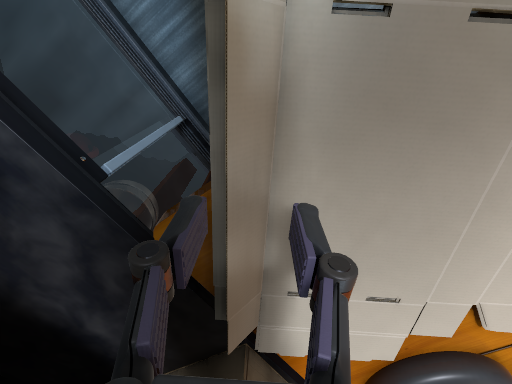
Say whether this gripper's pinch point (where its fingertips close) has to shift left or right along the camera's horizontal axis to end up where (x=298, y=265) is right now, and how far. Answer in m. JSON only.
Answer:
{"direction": "right", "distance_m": 0.024}

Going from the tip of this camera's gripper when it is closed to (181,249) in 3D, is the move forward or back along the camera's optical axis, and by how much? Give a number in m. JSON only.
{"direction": "back", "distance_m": 0.032}

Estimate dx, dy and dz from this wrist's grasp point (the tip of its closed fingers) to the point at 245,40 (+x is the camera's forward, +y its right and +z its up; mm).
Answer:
(-10, -1, 95)

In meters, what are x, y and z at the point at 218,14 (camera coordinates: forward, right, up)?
(0.142, -0.021, 0.099)

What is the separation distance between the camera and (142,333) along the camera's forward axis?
0.232ft

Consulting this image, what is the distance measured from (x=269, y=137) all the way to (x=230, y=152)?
3.5cm

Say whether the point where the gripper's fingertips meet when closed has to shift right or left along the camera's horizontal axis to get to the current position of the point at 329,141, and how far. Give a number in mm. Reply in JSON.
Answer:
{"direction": "right", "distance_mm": 54}

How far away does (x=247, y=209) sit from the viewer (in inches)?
6.93

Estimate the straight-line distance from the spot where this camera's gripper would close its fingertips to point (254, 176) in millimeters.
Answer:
46

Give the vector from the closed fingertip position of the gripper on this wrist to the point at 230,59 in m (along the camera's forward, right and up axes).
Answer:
(-0.012, -0.008, 0.085)

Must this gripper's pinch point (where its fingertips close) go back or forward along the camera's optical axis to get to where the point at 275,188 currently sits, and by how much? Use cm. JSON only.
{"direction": "forward", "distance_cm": 5.4}

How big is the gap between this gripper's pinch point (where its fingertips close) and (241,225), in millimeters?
43

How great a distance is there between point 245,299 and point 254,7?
0.207 meters

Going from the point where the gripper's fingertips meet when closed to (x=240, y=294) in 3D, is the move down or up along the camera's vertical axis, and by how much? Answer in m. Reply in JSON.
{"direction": "down", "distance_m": 0.064}

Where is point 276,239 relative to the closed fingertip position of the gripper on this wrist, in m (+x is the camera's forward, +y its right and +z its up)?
(0.076, 0.021, -0.018)

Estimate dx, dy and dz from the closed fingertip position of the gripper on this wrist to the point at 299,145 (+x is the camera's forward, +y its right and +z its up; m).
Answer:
(0.038, 0.034, 0.053)

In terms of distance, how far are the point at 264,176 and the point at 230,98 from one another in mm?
63

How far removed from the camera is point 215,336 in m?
0.322

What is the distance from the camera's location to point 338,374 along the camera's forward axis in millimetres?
70

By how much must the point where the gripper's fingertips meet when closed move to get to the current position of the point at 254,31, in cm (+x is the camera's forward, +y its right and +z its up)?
(-0.7, 0.4, 10.1)
